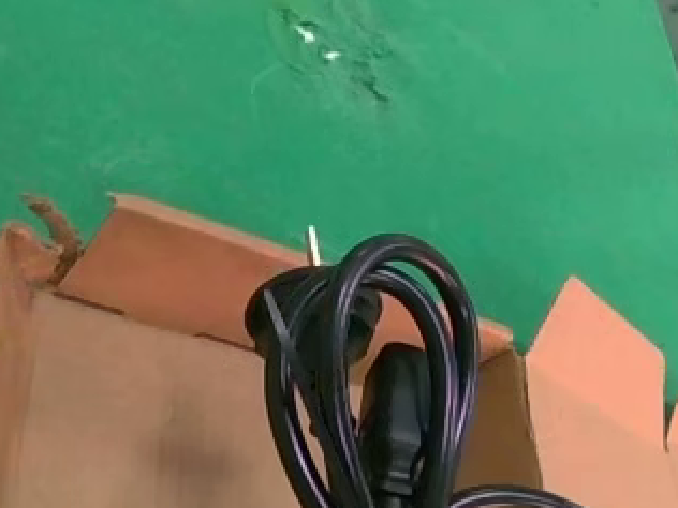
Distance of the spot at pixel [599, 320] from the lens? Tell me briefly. Roughly 15.7 in from the viewpoint.
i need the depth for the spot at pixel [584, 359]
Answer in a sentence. The camera is 15.2 in from the spot at pixel [584, 359].
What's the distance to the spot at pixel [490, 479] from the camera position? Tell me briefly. About 13.2 in.
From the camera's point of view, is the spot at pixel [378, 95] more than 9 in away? yes
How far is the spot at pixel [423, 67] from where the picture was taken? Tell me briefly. 19.6 in or so.
